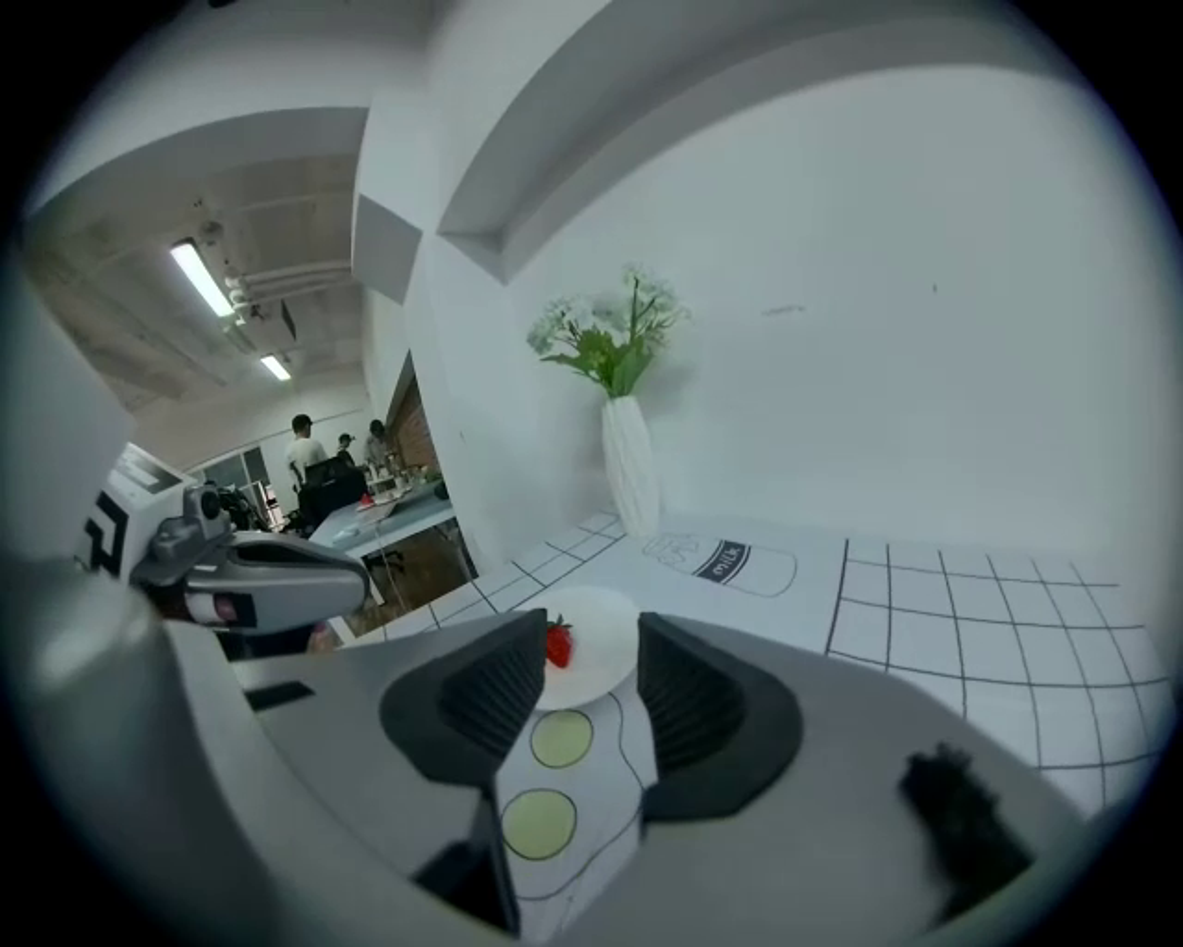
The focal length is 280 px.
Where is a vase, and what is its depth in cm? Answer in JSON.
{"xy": [625, 435], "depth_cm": 37.5}
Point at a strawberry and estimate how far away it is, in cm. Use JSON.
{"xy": [561, 642], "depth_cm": 22.3}
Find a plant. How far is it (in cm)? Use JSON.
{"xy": [614, 333], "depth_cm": 33.2}
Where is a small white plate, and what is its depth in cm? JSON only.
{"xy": [601, 616], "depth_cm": 26.9}
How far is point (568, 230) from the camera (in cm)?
44.3
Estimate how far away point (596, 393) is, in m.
0.530
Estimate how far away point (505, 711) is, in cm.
6.7
